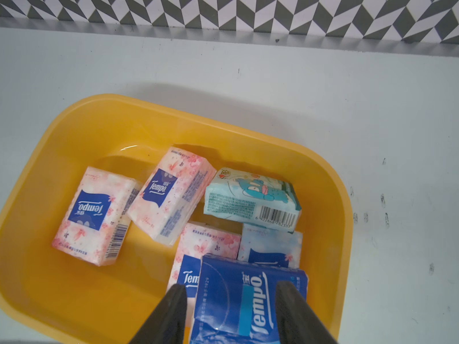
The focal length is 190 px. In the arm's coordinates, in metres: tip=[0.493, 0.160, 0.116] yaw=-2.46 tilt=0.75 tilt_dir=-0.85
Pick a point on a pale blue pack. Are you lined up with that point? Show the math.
Pale blue pack: pixel (245, 197)
Going straight down, the gripper lands at: (222, 275)
Gap right in the image: about 0.019 m
Gap up in the image: about 0.052 m
Image right, in the arm's axes = (cos(yaw), sin(yaw)) = (cos(-2.46), sin(-2.46)) = (-0.777, -0.630)
Image up, in the arm's axes = (-sin(yaw), cos(yaw)) = (0.630, -0.777)
Move = gap right * image right + gap up * image up = 0.019 * (-0.777, -0.630) + 0.052 * (0.630, -0.777) = (0.018, -0.052) m
New position = tip + move = (0.493, 0.160) + (0.018, -0.052) = (0.511, 0.108) m
Distance to move = sqrt(0.018^2 + (-0.052)^2) = 0.055 m
Lined up (within 0.02 m)? 0.055 >= 0.02, so no
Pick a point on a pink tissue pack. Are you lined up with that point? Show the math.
Pink tissue pack: pixel (203, 239)
Going straight down, the gripper lands at: (222, 275)
Gap right in the image: about -0.015 m
Gap up in the image: about 0.021 m
Image right, in the arm's axes = (cos(yaw), sin(yaw)) = (cos(-2.46), sin(-2.46)) = (-0.777, -0.630)
Image up, in the arm's axes = (-sin(yaw), cos(yaw)) = (0.630, -0.777)
Move = gap right * image right + gap up * image up = -0.015 * (-0.777, -0.630) + 0.021 * (0.630, -0.777) = (0.025, -0.007) m
New position = tip + move = (0.493, 0.160) + (0.025, -0.007) = (0.518, 0.153) m
Distance to move = sqrt(0.025^2 + (-0.007)^2) = 0.026 m
Lined up (within 0.02 m)? 0.026 >= 0.02, so no
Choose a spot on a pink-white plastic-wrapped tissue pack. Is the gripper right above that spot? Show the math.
Pink-white plastic-wrapped tissue pack: pixel (90, 234)
Going straight down, the gripper lands at: (222, 275)
Gap right in the image: about -0.116 m
Gap up in the image: about 0.024 m
Image right, in the arm's axes = (cos(yaw), sin(yaw)) = (cos(-2.46), sin(-2.46)) = (-0.777, -0.630)
Image up, in the arm's axes = (-sin(yaw), cos(yaw)) = (0.630, -0.777)
Move = gap right * image right + gap up * image up = -0.116 * (-0.777, -0.630) + 0.024 * (0.630, -0.777) = (0.105, 0.054) m
New position = tip + move = (0.493, 0.160) + (0.105, 0.054) = (0.598, 0.214) m
Distance to move = sqrt(0.105^2 + 0.054^2) = 0.118 m
Lined up (within 0.02 m)? 0.118 >= 0.02, so no
